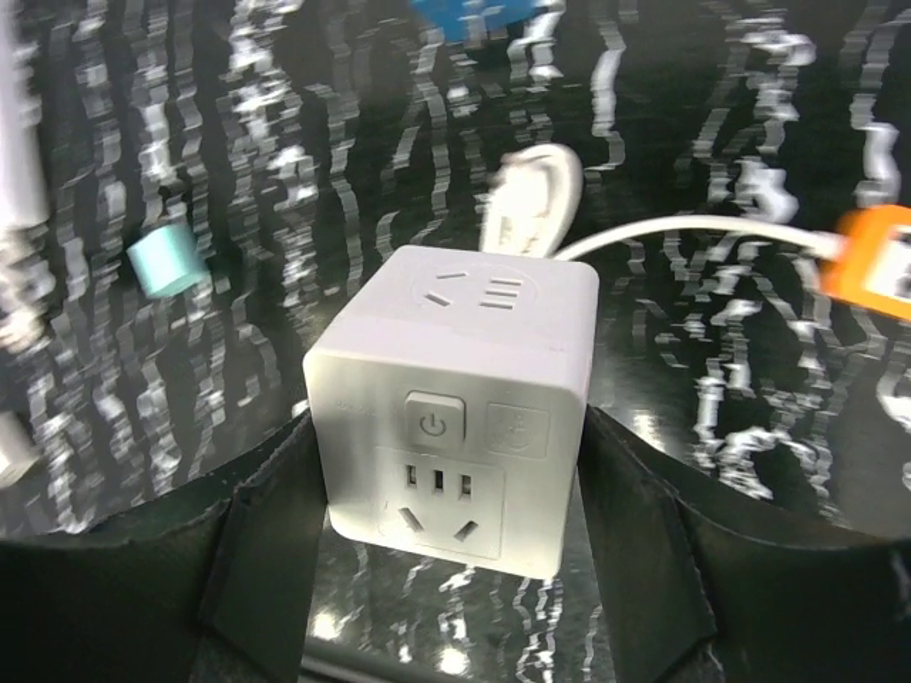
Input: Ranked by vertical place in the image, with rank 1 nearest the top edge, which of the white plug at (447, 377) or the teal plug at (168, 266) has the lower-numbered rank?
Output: the teal plug
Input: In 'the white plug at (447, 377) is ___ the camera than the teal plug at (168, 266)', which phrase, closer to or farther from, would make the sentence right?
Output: closer to
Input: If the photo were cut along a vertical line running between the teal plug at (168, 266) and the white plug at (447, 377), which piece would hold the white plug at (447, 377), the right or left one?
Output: right
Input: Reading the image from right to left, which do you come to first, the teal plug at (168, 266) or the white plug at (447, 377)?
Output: the white plug
